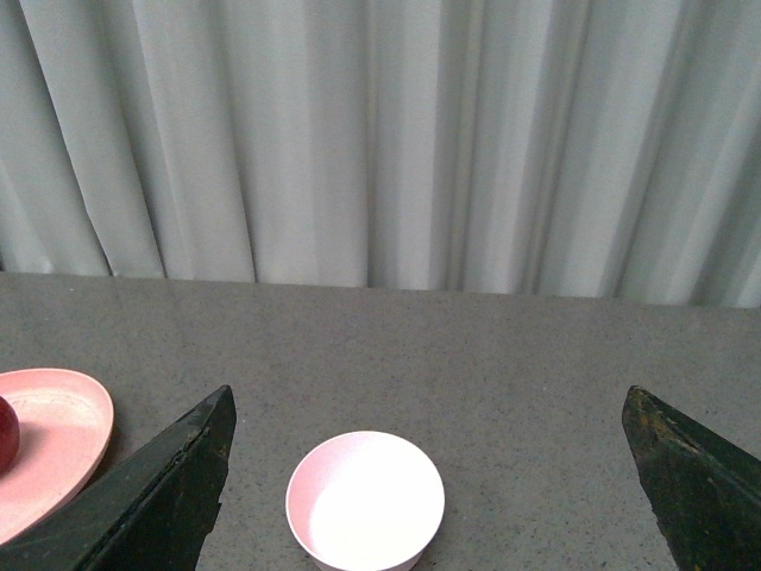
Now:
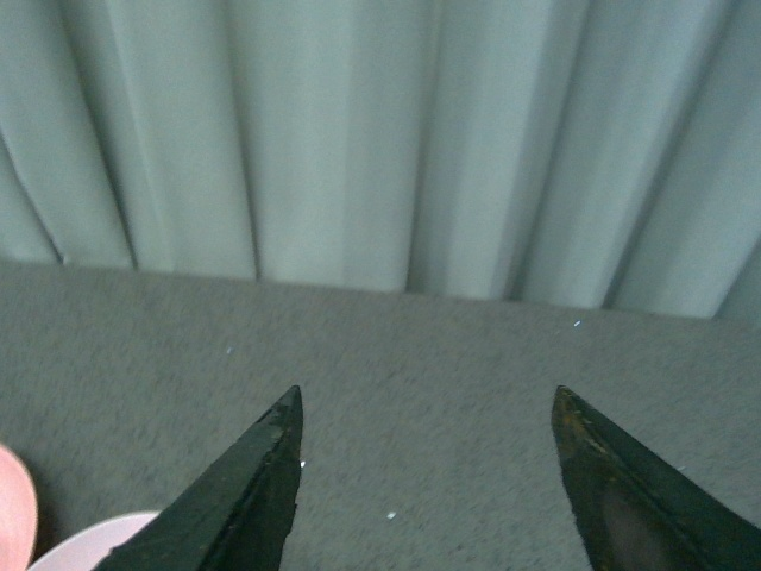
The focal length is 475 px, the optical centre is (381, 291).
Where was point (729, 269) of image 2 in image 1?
[604, 256]
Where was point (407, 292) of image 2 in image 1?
[367, 287]
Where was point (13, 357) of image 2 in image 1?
[84, 336]
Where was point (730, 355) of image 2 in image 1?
[603, 318]
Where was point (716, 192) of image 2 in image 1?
[584, 199]
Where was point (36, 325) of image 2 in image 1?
[97, 316]
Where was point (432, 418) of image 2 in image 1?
[373, 362]
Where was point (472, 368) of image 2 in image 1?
[408, 332]
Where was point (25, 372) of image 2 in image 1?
[94, 345]
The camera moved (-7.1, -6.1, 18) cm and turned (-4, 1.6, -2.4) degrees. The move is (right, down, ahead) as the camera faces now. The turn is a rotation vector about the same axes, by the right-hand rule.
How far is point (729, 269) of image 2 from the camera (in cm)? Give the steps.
In image 1: (604, 256)
Lens distortion: small
Without the rotation = (604, 256) rotated by (4, -1.6, 2.4) degrees = (591, 232)
Parallax in x = 591 - 729 = -138 px
Pixels from centre = 591 - 381 = 210 px
Depth = (focal length × move right - pixels from centre × move ahead) / parallax = (475 × (-7.1) - 210 × 18) / (-138) = (-3372.5 - 3780) / (-138) = -7152.5 / (-138) = 51.8 cm
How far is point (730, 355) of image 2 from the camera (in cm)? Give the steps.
In image 1: (603, 318)
Lens distortion: small
Without the rotation = (603, 318) rotated by (4, -1.6, 2.4) degrees = (586, 294)
Parallax in x = 586 - 730 = -144 px
Pixels from centre = 586 - 381 = 205 px
Depth = (focal length × move right - pixels from centre × move ahead) / parallax = (475 × (-7.1) - 205 × 18) / (-144) = (-3372.5 - 3690) / (-144) = -7062.5 / (-144) = 49.0 cm
